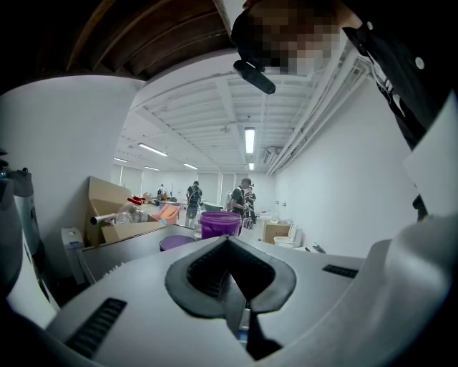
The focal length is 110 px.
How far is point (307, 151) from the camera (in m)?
2.099
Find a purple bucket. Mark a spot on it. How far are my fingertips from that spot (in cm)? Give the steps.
Where the fingertips would meet: pixel (233, 233), depth: about 11.0 cm
Purple bucket: pixel (220, 223), depth: about 34.0 cm
Ahead = object depth - fingertip depth = 34.0 - 11.0 = 23.0 cm
Right of the fingertips: about -2.5 cm
Down from the fingertips: about 7.8 cm
Straight-line distance = sqrt(ahead^2 + right^2 + down^2) = sqrt(23.0^2 + (-2.5)^2 + 7.8^2) = 24.4 cm
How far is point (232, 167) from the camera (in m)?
4.764
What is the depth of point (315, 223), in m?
1.624
